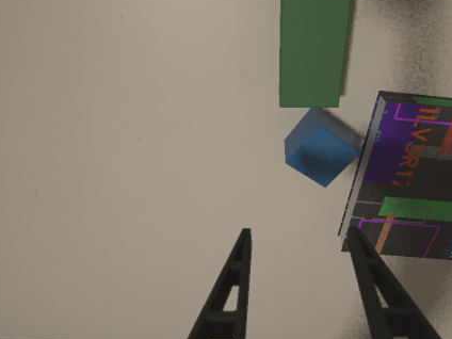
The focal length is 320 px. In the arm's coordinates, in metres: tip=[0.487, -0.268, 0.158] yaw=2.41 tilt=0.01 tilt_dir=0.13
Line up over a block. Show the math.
Block: at (320, 147)
Where the gripper would land: (289, 113)
Gap right in the image: about 0.023 m
Gap up in the image: about -0.011 m
Image right, in the arm's axes = (cos(yaw), sin(yaw)) = (cos(2.41), sin(2.41)) = (-0.744, 0.668)
Image up, in the arm's axes = (-sin(yaw), cos(yaw)) = (-0.668, -0.744)
Move = gap right * image right + gap up * image up = 0.023 * (-0.744, 0.668) + (-0.011) * (-0.668, -0.744) = (-0.010, 0.024) m
New position = tip + move = (0.487, -0.268) + (-0.010, 0.024) = (0.477, -0.244) m
Distance to move = sqrt((-0.010)^2 + 0.024^2) = 0.026 m
Lined up already (within 0.02 m)? 0.026 >= 0.02, so no
